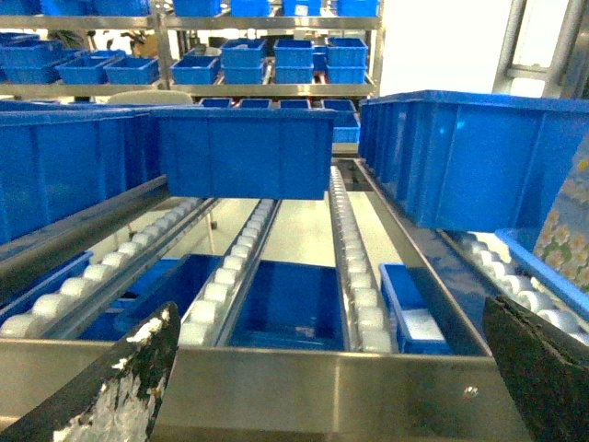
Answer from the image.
Operator: Which is closer to the camera if you compare the point at column 453, row 99 and the point at column 571, row 346?
Robot: point at column 571, row 346
Operator: am i right that the point at column 155, row 390 is further from camera than the point at column 268, row 163
Robot: No
Operator: Tell me: the point at column 348, row 215 or the point at column 379, row 122, which is nearer the camera?
Robot: point at column 348, row 215
Operator: Estimate the distance from the camera to the point at column 537, row 145. Report lengths in inches. A rough figure will do. Digits only.
Robot: 17
Operator: How distant is the point at column 379, row 122 from the point at column 348, row 215? Report lengths in inches. A rough figure will do. Digits only.
Robot: 9
